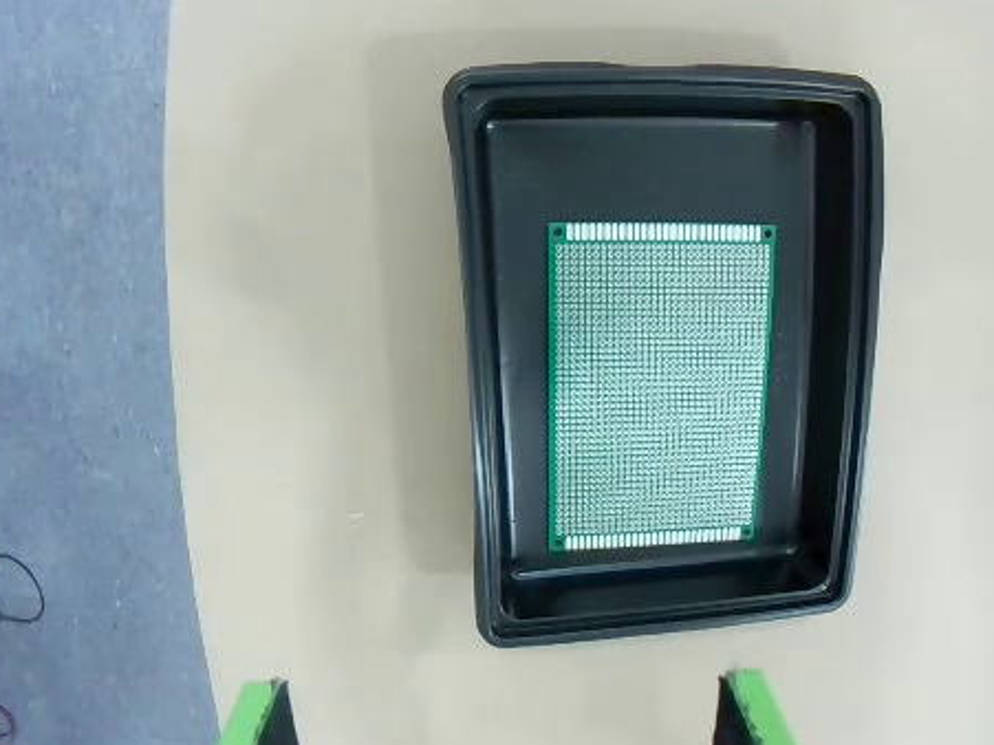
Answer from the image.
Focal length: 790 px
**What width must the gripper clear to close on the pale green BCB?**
~8.0cm

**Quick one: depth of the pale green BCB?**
~27.4cm

